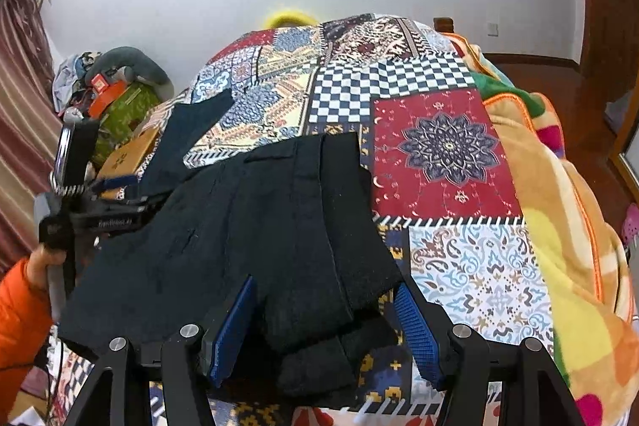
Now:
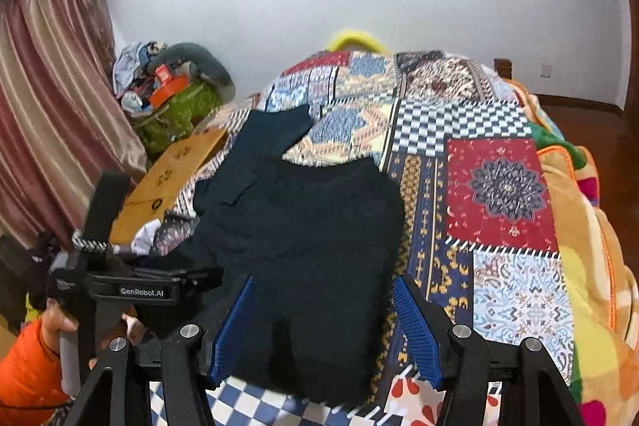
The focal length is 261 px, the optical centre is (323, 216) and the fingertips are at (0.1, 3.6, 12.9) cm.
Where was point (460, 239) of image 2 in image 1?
[391, 215]
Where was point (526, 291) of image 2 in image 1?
[484, 271]
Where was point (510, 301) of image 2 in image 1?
[463, 287]
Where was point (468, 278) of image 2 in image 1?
[403, 263]
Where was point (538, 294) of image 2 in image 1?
[500, 273]
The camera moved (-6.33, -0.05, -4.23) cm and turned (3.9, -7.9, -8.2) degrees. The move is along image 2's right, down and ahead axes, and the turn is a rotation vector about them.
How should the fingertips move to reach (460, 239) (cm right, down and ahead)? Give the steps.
In image 1: (391, 215)
Lens distortion: too large to triangulate
Depth by eye ≈ 27.0 cm
Right of the camera ≈ 15.8 cm
Down from the camera ≈ 2.7 cm
From the fingertips = (right, down, depth) - fingertips = (15.8, 2.7, 27.0) - (0.1, 3.6, 12.9) = (15.7, -0.9, 14.1) cm
Between the fingers? no
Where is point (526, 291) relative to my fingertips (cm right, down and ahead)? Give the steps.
In image 1: (484, 271)
Lens distortion: too large to triangulate
Depth by eye ≈ 20.0 cm
Right of the camera ≈ 21.0 cm
Down from the camera ≈ 7.7 cm
From the fingertips = (right, down, depth) - fingertips = (21.0, 7.7, 20.0) - (0.1, 3.6, 12.9) = (20.9, 4.1, 7.1) cm
Between the fingers? no
